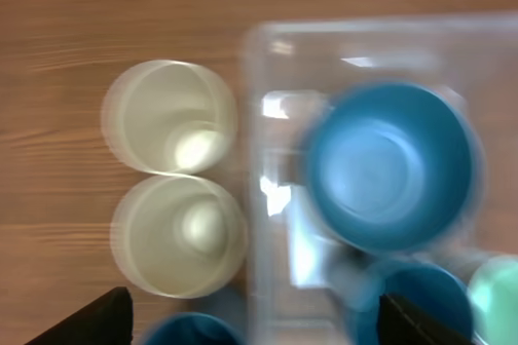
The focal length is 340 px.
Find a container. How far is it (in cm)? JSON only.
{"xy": [493, 60], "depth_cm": 34.2}
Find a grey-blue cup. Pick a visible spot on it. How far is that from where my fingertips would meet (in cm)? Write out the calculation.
Where the fingertips would meet: at (255, 303), depth ≈ 9.5 cm
Grey-blue cup: at (393, 162), depth ≈ 37.6 cm
Ahead = object depth - fingertip depth = 37.6 - 9.5 = 28.1 cm
Right of the fingertips ≈ 15.3 cm
Down from the fingertips ≈ -6.0 cm
Total distance = sqrt(ahead^2 + right^2 + down^2) = sqrt(28.1^2 + 15.3^2 + (-6.0)^2) = 32.6 cm
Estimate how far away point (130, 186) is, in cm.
41.8
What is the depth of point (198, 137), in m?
0.40
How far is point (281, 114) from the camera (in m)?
0.42
